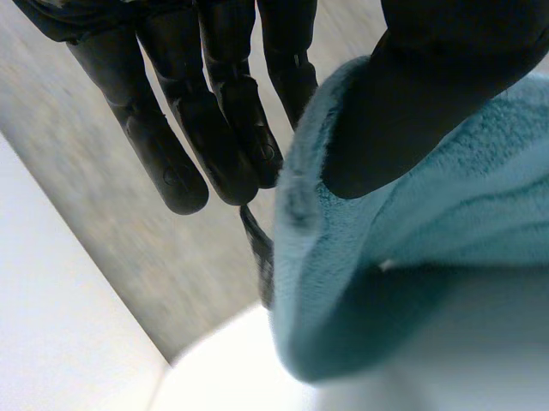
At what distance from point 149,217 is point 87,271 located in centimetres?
12.6

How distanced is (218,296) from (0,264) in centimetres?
31.4

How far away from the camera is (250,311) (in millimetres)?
581

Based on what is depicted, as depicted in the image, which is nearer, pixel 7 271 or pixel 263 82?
pixel 7 271

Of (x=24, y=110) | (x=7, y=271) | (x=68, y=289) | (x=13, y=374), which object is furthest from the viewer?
(x=24, y=110)

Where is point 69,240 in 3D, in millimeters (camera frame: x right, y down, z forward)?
(-331, 51, 539)

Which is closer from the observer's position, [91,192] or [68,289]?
[68,289]

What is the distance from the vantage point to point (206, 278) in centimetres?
59.0

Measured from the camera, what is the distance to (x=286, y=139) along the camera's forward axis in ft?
1.885

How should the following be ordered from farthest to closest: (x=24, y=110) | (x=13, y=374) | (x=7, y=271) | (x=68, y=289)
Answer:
1. (x=24, y=110)
2. (x=68, y=289)
3. (x=7, y=271)
4. (x=13, y=374)

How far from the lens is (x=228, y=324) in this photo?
58.2 cm

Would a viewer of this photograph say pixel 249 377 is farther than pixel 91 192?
No

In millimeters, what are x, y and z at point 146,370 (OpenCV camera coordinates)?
(-199, 250, 514)

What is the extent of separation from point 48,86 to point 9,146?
11.6 centimetres

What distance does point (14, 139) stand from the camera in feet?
1.782

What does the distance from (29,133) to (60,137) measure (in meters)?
0.049

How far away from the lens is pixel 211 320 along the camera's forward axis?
23.56 inches

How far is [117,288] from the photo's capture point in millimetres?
580

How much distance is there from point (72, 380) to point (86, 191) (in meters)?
0.300

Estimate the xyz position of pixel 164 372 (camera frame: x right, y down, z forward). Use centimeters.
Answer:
(-18.4, 27.2, 55.5)

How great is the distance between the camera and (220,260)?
58.9 cm

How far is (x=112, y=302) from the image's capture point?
1.786 ft

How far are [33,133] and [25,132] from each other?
1.2cm
